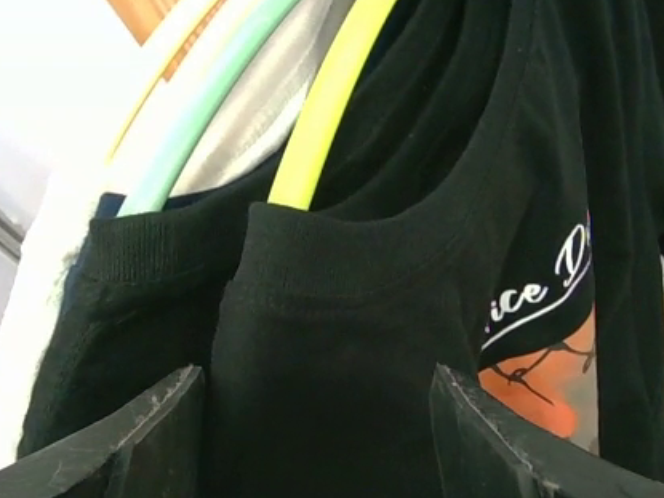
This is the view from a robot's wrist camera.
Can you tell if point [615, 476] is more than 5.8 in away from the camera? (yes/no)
no
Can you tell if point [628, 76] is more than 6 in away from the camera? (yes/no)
yes
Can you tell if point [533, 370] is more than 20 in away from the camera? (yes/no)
no
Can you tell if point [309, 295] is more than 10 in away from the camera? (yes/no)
no
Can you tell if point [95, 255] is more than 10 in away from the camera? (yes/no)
no
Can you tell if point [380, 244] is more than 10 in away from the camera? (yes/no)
no
